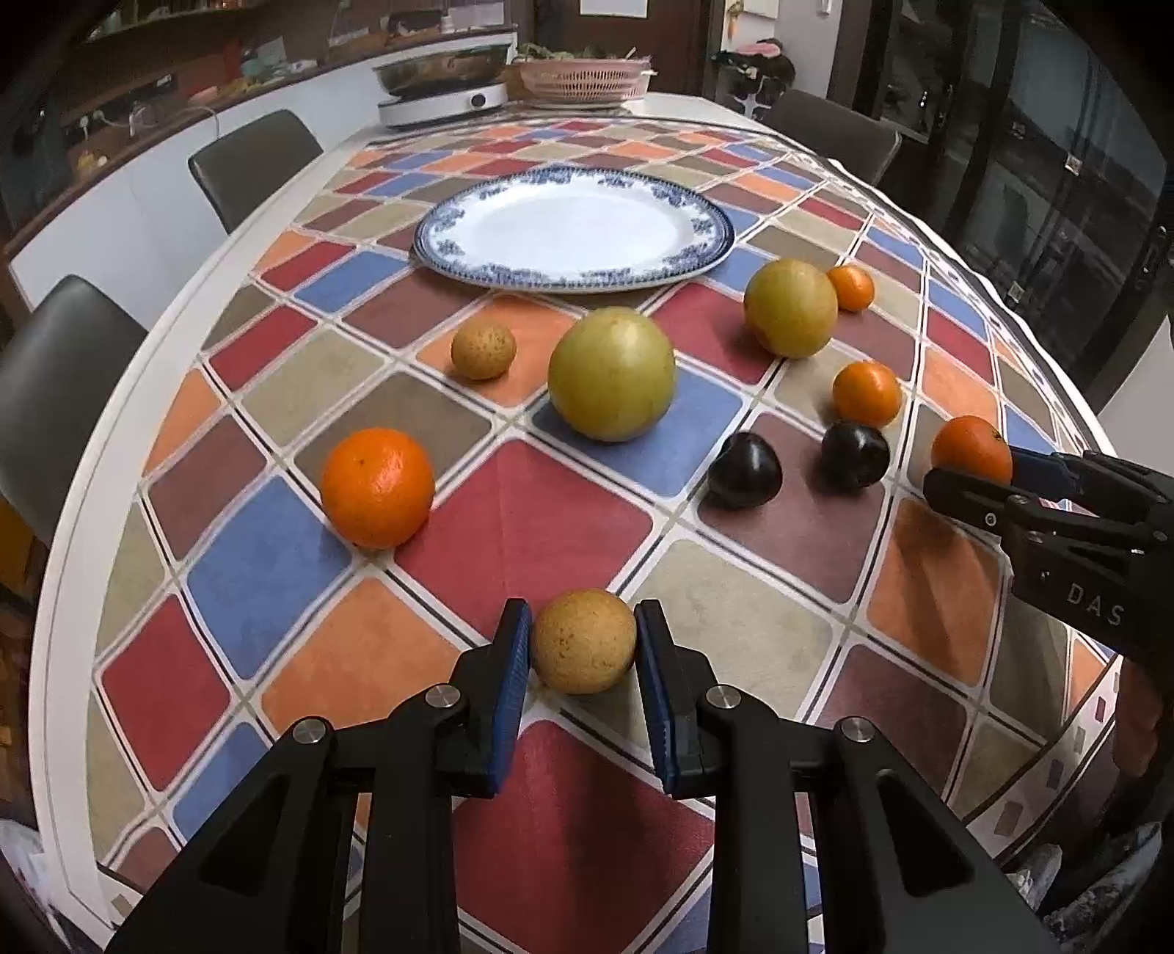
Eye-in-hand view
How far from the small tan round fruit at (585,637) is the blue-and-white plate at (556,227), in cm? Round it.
approx. 28 centimetres
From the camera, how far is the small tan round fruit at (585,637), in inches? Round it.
approx. 4 inches
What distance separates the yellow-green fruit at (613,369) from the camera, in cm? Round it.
approx. 15 centimetres
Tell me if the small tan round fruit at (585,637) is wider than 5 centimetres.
nope
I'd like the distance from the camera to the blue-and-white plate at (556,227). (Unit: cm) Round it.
approx. 27 centimetres
